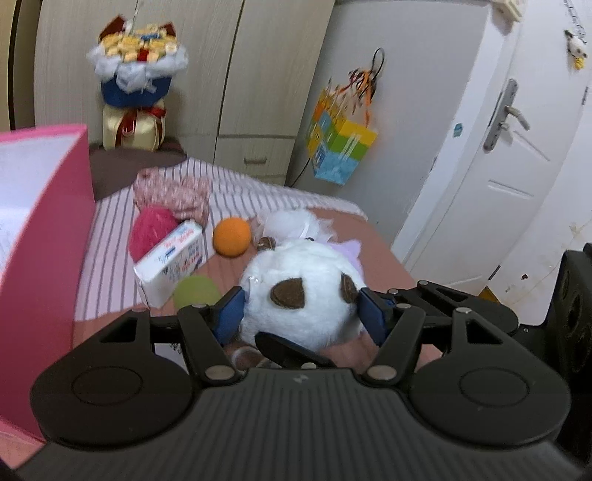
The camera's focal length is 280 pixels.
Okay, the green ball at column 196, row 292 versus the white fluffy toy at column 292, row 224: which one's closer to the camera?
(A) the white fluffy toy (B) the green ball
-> (B) the green ball
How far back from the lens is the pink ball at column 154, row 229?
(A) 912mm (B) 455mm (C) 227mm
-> (C) 227mm
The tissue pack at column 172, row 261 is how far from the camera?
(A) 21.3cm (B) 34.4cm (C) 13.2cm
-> (A) 21.3cm
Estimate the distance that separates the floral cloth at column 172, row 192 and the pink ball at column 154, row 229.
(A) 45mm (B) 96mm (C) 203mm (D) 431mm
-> (A) 45mm
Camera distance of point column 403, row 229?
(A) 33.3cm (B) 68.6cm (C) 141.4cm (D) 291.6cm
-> (B) 68.6cm
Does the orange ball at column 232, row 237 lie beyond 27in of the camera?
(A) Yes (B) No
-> (B) No
